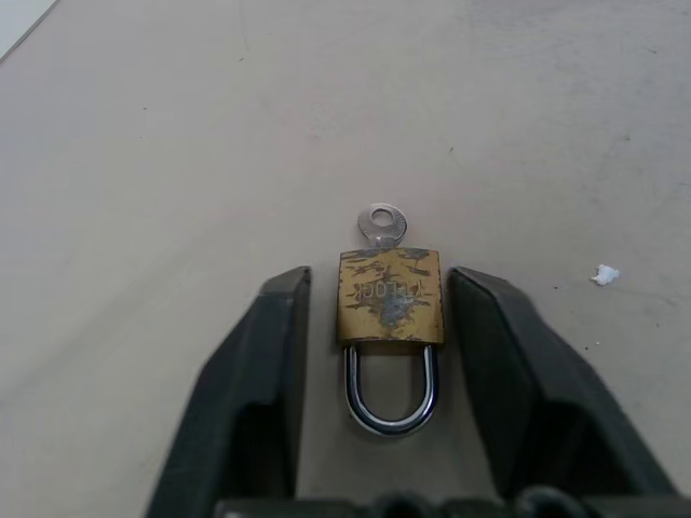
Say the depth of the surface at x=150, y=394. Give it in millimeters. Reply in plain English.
Relative to the camera, the surface at x=150, y=394 sits at a depth of 95 mm.
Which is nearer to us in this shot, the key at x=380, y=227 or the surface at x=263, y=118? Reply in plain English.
Of the key at x=380, y=227 and the surface at x=263, y=118, the one in front from the camera's view is the key at x=380, y=227.
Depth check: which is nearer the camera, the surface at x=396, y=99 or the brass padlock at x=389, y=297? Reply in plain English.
Between the surface at x=396, y=99 and the brass padlock at x=389, y=297, the one that comes first in depth is the brass padlock at x=389, y=297.
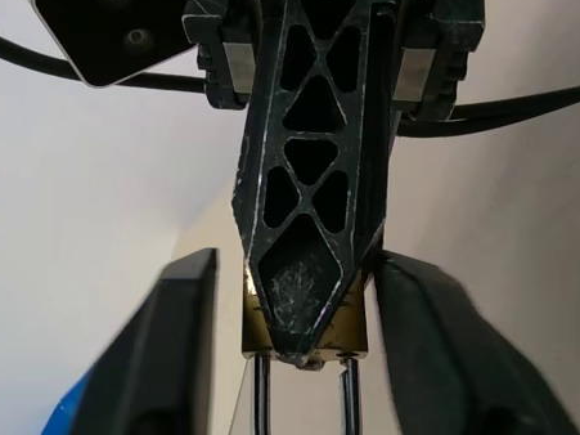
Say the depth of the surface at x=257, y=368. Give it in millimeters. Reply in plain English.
Relative to the camera, the surface at x=257, y=368 sits at a depth of 89 mm.
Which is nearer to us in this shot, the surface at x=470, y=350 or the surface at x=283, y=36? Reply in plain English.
Of the surface at x=470, y=350 and the surface at x=283, y=36, the one in front from the camera's view is the surface at x=470, y=350.
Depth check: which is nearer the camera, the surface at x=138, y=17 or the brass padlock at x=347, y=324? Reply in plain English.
Between the surface at x=138, y=17 and the brass padlock at x=347, y=324, the one that comes first in depth is the brass padlock at x=347, y=324.
